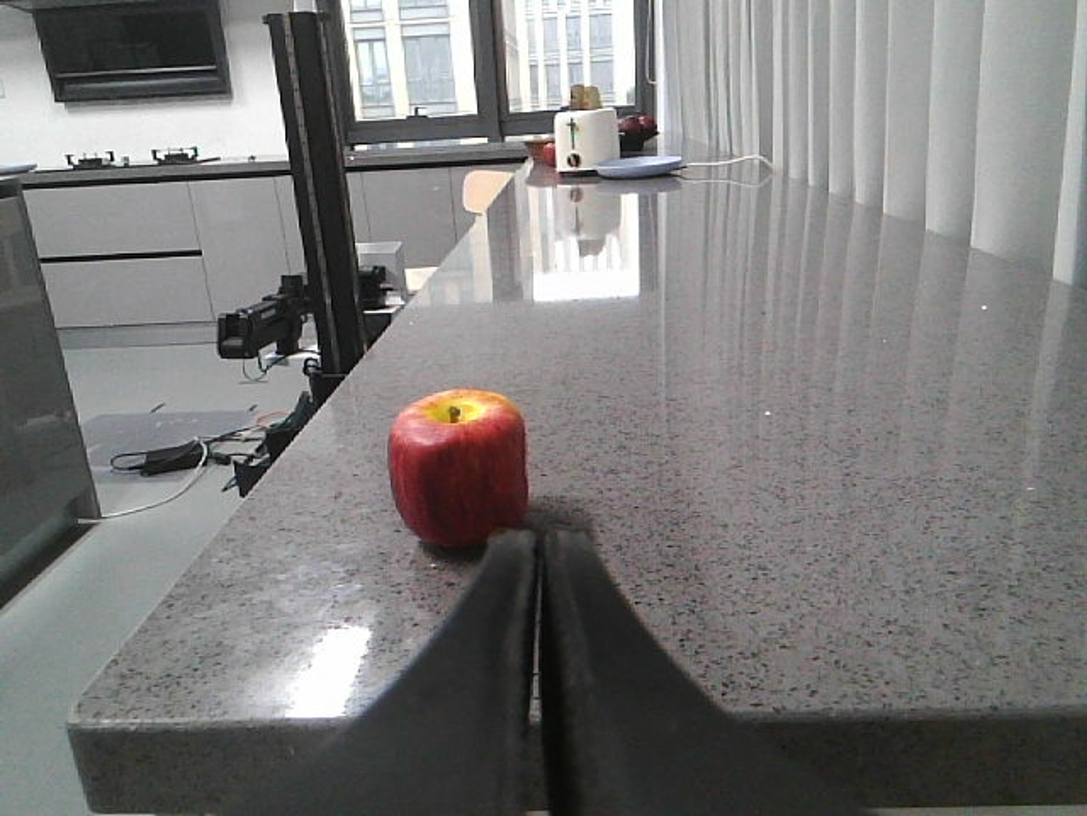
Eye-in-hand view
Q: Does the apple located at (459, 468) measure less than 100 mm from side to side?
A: yes
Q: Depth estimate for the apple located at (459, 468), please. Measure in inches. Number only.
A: 14.6
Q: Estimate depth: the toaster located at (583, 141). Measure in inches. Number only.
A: 88.2
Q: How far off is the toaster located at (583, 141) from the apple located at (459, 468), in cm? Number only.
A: 199.5
